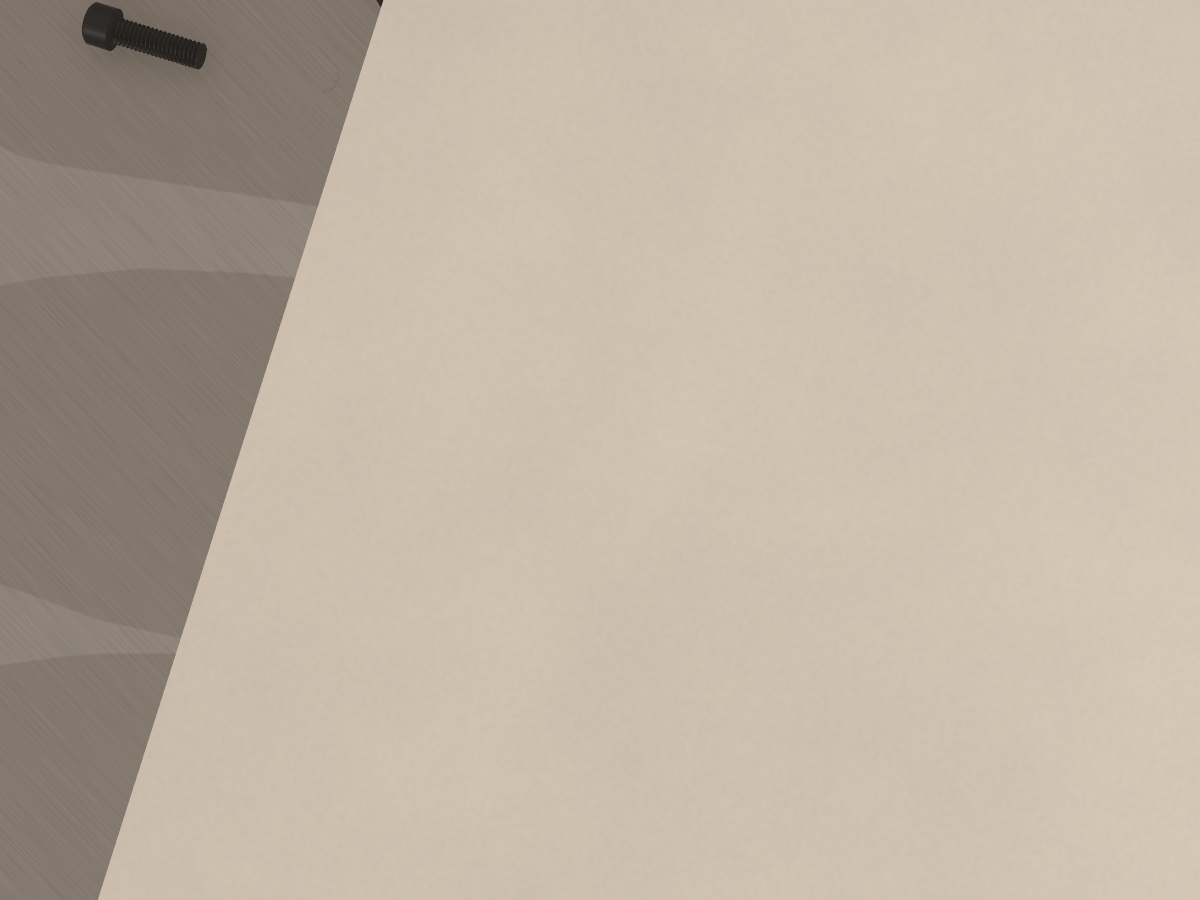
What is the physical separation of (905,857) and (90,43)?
263 mm

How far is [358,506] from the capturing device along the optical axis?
19.5cm

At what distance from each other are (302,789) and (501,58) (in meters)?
0.088

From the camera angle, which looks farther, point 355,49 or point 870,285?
point 355,49

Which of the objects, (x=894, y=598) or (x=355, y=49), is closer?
(x=894, y=598)

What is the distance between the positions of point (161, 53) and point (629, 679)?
22.7cm

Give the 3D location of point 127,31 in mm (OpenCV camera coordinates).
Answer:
(-102, -90, 364)

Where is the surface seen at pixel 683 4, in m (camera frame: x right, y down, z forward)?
(0.010, -0.053, 0.199)

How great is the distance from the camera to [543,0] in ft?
0.652

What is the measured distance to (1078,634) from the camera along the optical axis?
0.194m

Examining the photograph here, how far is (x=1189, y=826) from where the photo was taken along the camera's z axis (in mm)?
193

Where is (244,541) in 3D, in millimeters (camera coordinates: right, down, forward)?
(-41, 11, 195)

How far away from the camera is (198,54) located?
1.191 feet

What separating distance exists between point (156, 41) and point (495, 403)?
0.672ft

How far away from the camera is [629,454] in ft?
0.641

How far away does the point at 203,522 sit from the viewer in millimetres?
364

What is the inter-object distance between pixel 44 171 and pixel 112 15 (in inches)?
1.46

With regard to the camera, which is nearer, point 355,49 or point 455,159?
point 455,159

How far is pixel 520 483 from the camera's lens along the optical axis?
0.195 metres

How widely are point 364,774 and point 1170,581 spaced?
0.095 metres

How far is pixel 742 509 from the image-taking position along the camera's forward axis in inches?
7.68
